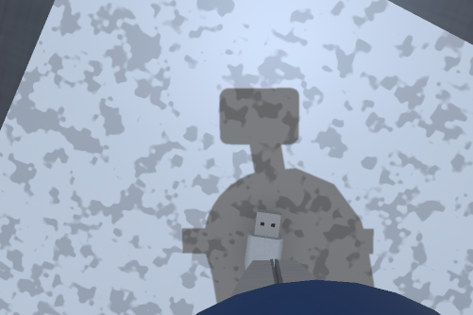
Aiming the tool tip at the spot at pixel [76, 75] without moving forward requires 3.7 inches to the left and 3.2 inches up.
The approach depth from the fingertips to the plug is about 1.3 inches.
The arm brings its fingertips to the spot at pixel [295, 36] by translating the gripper 0.5 inches to the right, 3.9 inches up and 1.1 inches forward.
